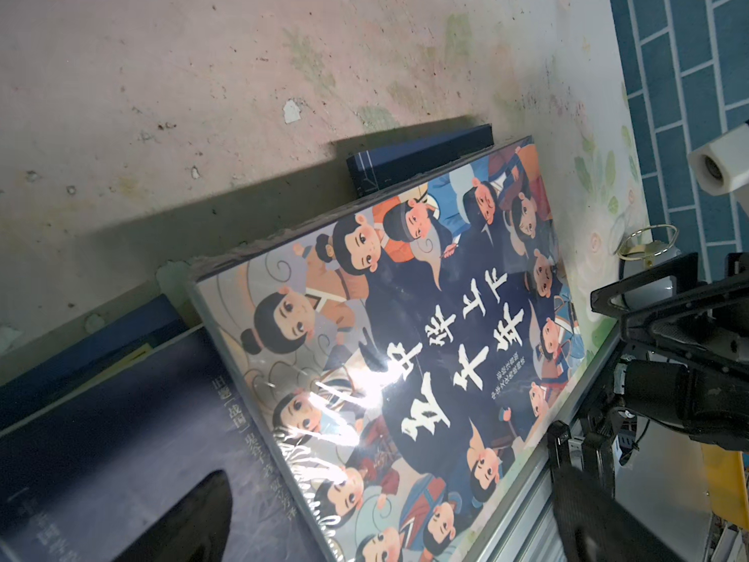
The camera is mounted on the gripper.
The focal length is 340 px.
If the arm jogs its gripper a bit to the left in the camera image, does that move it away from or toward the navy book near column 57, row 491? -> toward
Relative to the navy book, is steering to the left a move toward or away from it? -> toward
